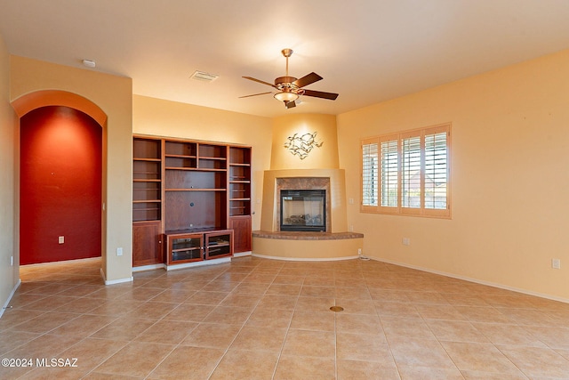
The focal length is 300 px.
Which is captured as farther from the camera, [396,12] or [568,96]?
[568,96]

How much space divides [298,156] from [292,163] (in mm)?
197

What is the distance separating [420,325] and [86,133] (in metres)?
6.58

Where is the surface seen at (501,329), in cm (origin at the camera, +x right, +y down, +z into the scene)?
(216, 139, 303)

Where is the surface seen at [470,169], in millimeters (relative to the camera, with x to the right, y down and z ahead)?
(2849, -313, 4660)

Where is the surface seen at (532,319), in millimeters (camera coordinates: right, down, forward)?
(2678, 1389, 3283)

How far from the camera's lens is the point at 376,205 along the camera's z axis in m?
6.07

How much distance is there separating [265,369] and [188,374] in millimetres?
578

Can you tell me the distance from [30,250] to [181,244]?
2.72m

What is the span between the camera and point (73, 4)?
2822mm

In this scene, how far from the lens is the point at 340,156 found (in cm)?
677

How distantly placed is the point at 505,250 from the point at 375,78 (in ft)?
10.2

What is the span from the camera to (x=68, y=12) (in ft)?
9.72

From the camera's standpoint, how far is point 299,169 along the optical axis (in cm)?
668

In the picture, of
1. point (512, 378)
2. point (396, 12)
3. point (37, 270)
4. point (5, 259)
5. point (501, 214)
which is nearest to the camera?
point (512, 378)

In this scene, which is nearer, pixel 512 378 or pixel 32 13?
pixel 512 378

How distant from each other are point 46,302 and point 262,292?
2682mm

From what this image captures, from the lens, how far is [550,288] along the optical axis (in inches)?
153

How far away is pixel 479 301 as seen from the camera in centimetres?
381

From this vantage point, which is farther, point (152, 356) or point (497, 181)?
point (497, 181)

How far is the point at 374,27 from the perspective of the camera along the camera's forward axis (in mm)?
3201

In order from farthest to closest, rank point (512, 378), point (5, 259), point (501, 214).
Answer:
point (501, 214), point (5, 259), point (512, 378)

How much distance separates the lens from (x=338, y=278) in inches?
192
